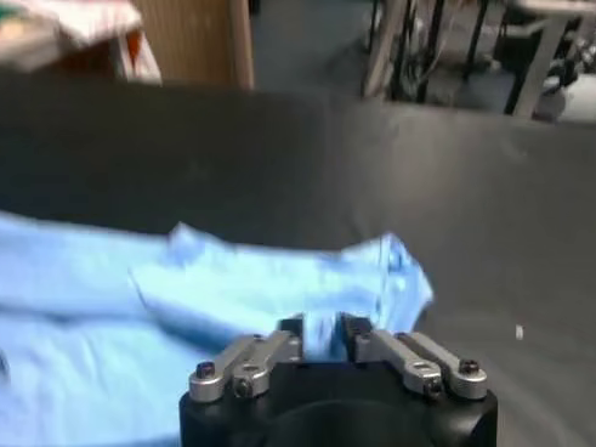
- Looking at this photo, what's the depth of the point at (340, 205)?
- about 45.1cm
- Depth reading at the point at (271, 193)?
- about 47.7cm
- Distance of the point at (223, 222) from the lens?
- about 43.1cm
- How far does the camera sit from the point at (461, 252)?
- about 38.1cm
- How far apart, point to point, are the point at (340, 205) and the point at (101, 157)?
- about 35.3cm
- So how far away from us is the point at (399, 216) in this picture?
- about 43.0cm
